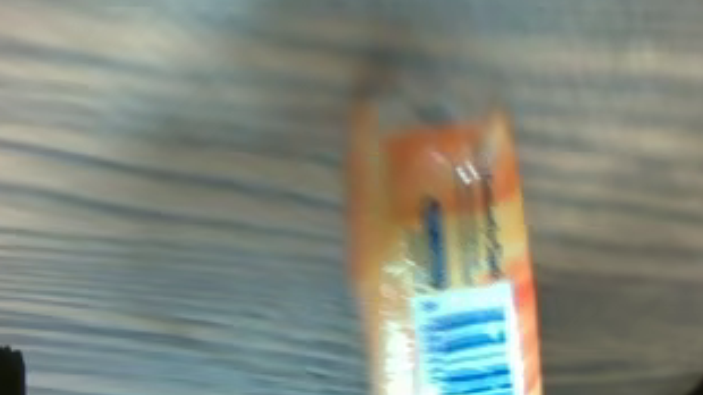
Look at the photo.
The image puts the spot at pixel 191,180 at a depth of 16.5 centimeters.
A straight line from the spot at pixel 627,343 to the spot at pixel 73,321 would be 12.9 centimeters long.
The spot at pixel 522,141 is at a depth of 16.4 centimeters.
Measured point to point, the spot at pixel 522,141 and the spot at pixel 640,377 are 6.5 centimeters apart.
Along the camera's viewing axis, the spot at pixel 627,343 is 17.6 centimeters out.
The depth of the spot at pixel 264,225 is 16.8 centimeters.
